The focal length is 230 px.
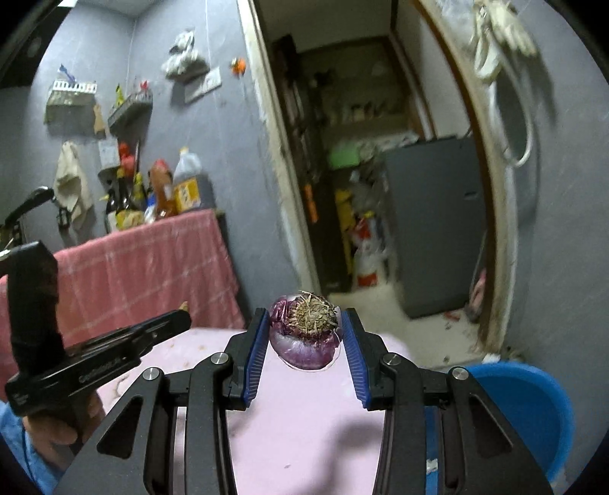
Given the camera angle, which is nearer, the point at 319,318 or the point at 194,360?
the point at 319,318

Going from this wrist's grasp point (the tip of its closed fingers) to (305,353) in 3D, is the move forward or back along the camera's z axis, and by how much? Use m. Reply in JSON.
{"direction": "back", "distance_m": 0.023}

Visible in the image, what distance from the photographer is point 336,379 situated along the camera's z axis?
0.242 m

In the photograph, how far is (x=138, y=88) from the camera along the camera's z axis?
63.9 cm

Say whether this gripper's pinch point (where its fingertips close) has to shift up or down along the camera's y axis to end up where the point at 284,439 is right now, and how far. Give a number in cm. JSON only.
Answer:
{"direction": "down", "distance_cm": 13.8}

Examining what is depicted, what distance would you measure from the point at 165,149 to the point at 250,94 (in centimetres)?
42.0

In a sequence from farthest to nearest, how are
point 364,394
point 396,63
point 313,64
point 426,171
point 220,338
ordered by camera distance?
point 313,64, point 396,63, point 426,171, point 220,338, point 364,394

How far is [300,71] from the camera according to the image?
1.295 m

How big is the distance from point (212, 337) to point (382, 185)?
1061 millimetres

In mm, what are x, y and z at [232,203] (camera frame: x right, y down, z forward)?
(-234, -168, 754)

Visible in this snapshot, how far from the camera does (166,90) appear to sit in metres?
0.693

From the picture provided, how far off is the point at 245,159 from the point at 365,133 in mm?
1390

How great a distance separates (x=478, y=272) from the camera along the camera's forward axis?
89.8 cm

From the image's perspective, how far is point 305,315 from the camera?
0.369 feet

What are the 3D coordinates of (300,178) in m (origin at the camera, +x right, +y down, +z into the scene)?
(-0.004, -0.260, 0.781)

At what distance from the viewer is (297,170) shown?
0.763 metres

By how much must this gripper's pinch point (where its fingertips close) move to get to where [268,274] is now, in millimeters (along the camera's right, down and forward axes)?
(-115, 34, 663)

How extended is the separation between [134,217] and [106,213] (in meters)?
0.270

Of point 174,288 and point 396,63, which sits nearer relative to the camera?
point 174,288

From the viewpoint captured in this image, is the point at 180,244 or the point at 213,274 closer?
the point at 180,244

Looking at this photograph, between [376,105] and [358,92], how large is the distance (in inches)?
7.70

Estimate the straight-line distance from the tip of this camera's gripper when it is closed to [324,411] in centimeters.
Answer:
14.2

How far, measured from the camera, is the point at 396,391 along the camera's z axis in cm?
6.0

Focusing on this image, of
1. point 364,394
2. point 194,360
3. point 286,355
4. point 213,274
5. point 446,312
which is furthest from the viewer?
point 446,312

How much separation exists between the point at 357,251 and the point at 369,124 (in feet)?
3.489

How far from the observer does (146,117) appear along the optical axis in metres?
0.753

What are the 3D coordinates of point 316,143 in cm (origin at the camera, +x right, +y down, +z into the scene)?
(9.9, -73.6, 144.2)
